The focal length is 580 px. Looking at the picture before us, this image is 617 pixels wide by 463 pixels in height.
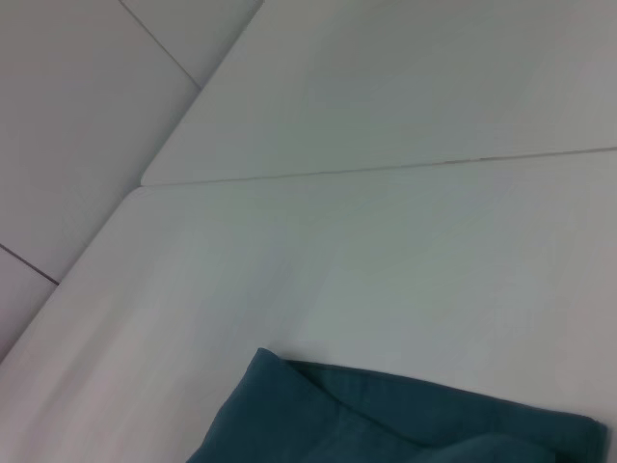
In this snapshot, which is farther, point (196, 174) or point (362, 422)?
point (196, 174)

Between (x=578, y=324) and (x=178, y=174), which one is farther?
(x=178, y=174)

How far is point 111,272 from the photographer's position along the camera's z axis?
0.745m

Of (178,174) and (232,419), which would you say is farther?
(178,174)

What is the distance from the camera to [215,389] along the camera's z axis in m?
0.477

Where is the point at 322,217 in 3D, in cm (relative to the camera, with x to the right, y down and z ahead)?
(0.8, -1.5, 53.6)

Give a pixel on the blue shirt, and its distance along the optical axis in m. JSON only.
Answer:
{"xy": [386, 424], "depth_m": 0.352}

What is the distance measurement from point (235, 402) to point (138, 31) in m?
0.663

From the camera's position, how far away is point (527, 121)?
45.2 centimetres

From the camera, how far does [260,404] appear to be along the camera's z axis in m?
0.422

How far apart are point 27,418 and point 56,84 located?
44.4 cm

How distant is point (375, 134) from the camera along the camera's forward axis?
57.1 cm

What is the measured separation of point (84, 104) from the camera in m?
0.843

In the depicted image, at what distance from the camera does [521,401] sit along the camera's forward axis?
0.317m

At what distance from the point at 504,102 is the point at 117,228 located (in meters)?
0.562

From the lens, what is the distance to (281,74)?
2.636ft

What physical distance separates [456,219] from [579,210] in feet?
0.284

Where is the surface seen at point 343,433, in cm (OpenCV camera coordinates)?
(1.8, 12.4, 36.6)

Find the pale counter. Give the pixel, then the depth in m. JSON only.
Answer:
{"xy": [386, 251], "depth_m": 0.456}
